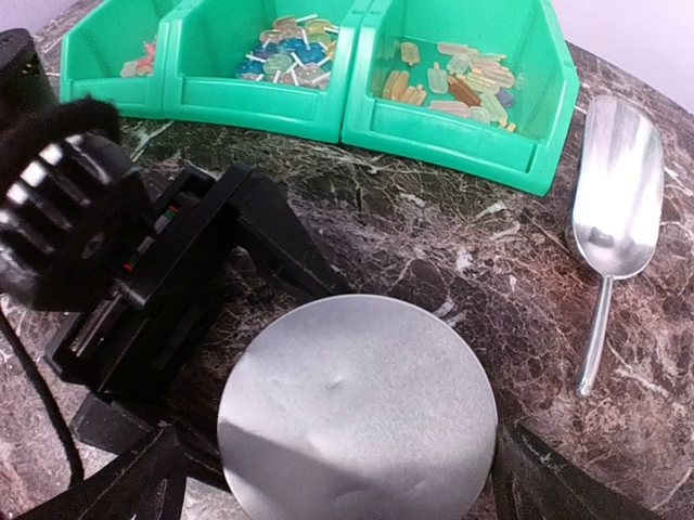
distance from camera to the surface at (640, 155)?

16.1 cm from the camera.

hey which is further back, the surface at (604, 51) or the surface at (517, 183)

The surface at (604, 51) lies farther out.

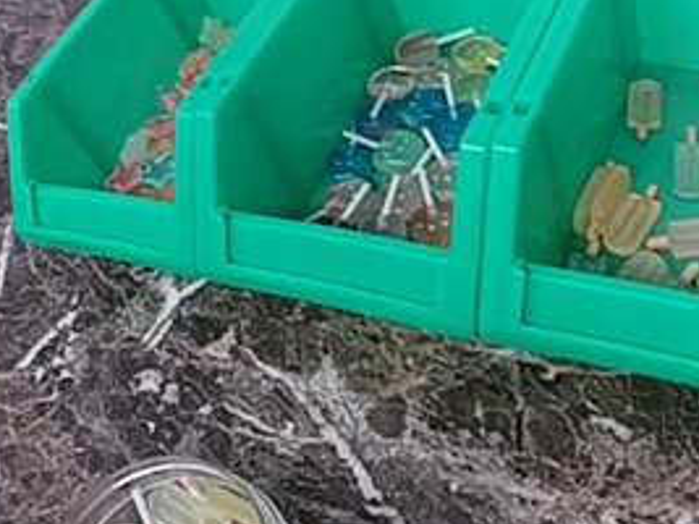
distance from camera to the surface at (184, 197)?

35.1 cm from the camera.

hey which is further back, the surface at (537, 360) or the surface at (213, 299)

The surface at (213, 299) lies farther out.

